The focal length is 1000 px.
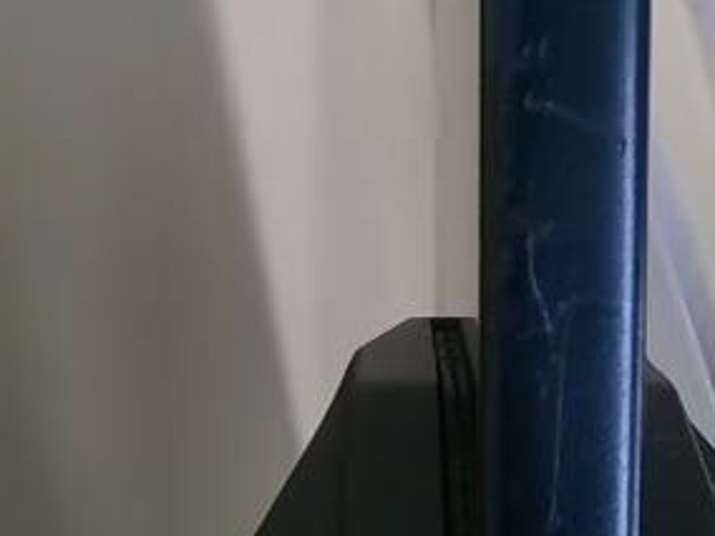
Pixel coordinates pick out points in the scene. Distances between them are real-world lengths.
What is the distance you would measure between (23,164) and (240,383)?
0.138ft

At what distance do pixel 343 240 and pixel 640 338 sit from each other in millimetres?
114

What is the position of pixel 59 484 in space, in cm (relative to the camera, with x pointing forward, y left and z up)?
(11.4, 3.4, -2.5)

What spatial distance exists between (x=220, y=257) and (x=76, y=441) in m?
0.038

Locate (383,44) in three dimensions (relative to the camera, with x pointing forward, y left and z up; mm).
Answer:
(201, -5, 45)

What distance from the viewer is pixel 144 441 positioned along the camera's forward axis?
12.5cm

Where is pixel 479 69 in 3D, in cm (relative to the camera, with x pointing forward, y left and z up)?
(6.1, -0.8, 1.2)

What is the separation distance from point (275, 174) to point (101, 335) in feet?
0.155

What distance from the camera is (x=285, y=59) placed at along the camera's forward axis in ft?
0.565

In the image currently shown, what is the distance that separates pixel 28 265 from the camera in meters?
0.119

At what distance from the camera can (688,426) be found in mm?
77

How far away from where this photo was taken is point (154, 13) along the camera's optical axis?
0.149 meters

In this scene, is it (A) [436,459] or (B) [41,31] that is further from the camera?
(B) [41,31]

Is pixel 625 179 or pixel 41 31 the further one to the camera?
pixel 41 31

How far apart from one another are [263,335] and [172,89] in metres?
0.039

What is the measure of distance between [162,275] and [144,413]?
20 millimetres

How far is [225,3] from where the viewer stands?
163 millimetres

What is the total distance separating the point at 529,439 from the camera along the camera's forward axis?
5.9cm

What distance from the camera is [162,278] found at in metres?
0.135

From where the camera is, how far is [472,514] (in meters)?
0.068
